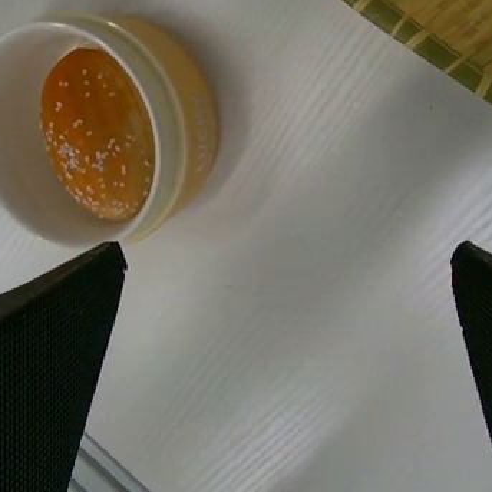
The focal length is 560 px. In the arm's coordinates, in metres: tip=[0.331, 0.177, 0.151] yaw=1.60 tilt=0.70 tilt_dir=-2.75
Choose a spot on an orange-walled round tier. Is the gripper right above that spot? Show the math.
Orange-walled round tier: pixel (169, 114)
Where the gripper would land: (365, 156)
Error right in the image ≈ -0.081 m
Error up in the image ≈ 0.022 m
Image right, in the arm's axes = (cos(yaw), sin(yaw)) = (cos(1.60), sin(1.60)) = (-0.029, 1.000)
Image up, in the arm's axes = (-sin(yaw), cos(yaw)) = (-1.000, -0.029)
Move = error right * image right + error up * image up = -0.081 * (-0.029, 1.000) + 0.022 * (-1.000, -0.029) = (-0.020, -0.082) m
Goal = tip + move = (0.331, 0.177) + (-0.020, -0.082) = (0.311, 0.095) m
Length of the move = sqrt((-0.020)^2 + (-0.082)^2) = 0.084 m
Lined up (within 0.02 m)? 0.084 >= 0.02, so no
